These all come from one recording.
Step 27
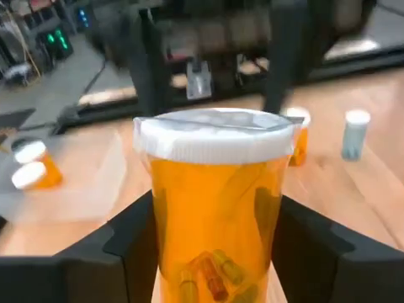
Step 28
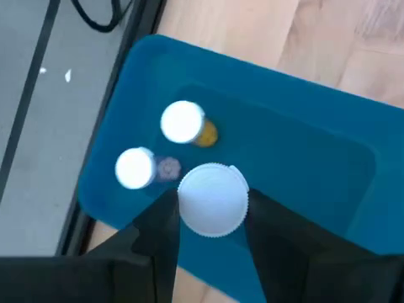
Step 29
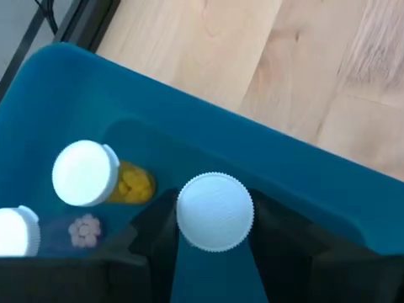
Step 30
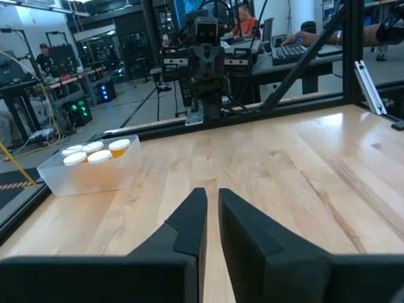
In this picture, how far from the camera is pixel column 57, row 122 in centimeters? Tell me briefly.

Looks like 392.0 centimetres.

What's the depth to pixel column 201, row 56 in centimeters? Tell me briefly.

About 52.4 centimetres.

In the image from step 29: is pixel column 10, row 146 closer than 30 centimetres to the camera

Yes.

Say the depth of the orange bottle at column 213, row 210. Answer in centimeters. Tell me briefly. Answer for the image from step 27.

7.0 centimetres from the camera.

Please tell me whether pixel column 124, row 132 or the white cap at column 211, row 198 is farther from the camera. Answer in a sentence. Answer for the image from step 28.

Pixel column 124, row 132 is farther.

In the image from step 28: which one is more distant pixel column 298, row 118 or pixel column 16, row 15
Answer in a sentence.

That would be pixel column 16, row 15.

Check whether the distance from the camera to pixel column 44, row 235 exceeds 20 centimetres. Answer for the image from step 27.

Yes.

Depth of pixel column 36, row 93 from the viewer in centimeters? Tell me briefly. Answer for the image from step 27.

Maybe 331.6 centimetres.

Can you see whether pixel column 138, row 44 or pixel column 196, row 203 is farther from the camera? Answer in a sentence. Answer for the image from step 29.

The more distant is pixel column 138, row 44.

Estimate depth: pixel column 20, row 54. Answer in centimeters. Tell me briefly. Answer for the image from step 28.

Roughly 137.2 centimetres from the viewpoint.

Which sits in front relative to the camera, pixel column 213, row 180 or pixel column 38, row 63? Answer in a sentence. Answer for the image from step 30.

The nearer one is pixel column 213, row 180.

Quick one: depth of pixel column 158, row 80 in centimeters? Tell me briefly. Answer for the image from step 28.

Roughly 20.5 centimetres from the viewpoint.

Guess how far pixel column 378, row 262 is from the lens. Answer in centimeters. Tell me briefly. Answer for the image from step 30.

Roughly 3.6 centimetres from the viewpoint.

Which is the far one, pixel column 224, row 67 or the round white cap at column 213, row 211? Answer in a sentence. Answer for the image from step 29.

Pixel column 224, row 67 is more distant.

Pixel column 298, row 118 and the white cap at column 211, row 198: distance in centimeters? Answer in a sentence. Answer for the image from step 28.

My estimate is 13.2 centimetres.

